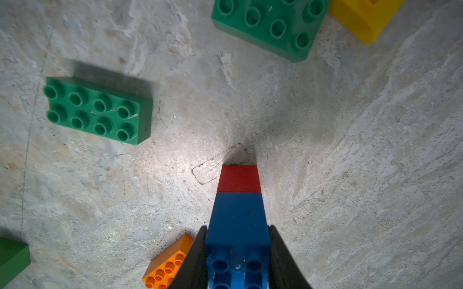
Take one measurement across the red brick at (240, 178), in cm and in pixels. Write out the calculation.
Physical size ≈ 3.1 cm
Edges: (219, 178), (259, 179)
Size in the image = sqrt((259 - 219)^2 + (179 - 178)^2) = 40 px
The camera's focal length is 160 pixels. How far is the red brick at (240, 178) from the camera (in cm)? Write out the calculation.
Distance from the camera = focal length * physical size / size in the image = 160 * 3.1 / 40 = 12.4 cm
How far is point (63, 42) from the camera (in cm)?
11.7
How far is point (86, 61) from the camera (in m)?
0.12
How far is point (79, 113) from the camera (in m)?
0.12
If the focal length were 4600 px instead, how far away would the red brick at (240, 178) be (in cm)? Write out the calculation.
Distance from the camera = focal length * physical size / size in the image = 4600 * 3.1 / 40 = 356.5 cm
